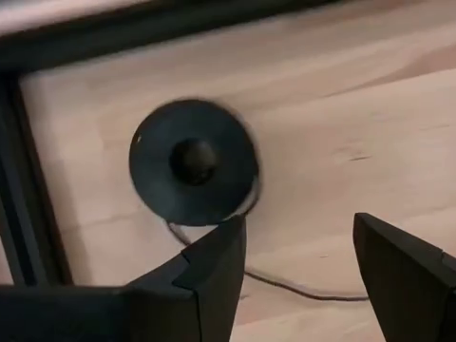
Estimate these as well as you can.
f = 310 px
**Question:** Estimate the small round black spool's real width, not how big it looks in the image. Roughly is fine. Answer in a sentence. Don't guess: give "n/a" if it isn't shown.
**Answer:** The small round black spool has a width of 7 cm.

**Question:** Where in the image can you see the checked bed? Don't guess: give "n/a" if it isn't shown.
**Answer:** n/a

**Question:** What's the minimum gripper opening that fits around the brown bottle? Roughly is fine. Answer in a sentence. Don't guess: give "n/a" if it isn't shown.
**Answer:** n/a

